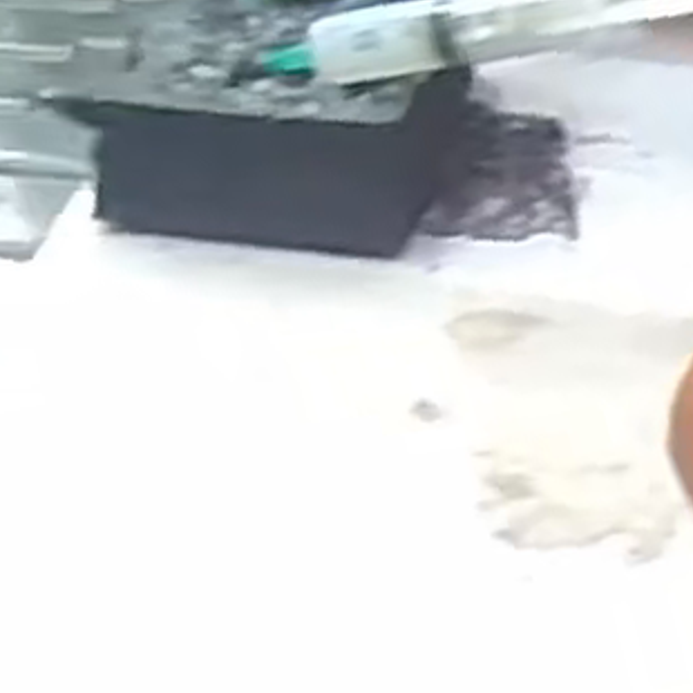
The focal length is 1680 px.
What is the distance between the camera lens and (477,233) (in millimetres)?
412

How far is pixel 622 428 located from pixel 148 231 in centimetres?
13.4

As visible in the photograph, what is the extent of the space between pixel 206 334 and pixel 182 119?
51 millimetres

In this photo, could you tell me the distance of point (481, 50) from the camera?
386mm

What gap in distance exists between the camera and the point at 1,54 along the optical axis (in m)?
0.685

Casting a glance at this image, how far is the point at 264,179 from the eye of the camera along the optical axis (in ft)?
1.311

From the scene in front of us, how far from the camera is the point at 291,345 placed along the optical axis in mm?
374

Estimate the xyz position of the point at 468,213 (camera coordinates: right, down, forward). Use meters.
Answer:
(0.031, -0.033, 0.420)

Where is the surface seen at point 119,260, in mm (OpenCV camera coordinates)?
(-54, -21, 405)

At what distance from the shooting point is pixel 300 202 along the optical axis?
0.404 meters

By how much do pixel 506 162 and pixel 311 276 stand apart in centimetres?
7.9

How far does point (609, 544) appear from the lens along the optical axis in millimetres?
299

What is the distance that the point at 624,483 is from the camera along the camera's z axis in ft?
1.031

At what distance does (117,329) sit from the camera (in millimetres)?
392

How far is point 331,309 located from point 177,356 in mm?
37

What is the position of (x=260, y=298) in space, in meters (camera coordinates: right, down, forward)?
(-0.020, -0.011, 0.386)

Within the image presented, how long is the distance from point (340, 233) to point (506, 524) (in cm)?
12.9

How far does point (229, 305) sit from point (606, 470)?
0.106 metres
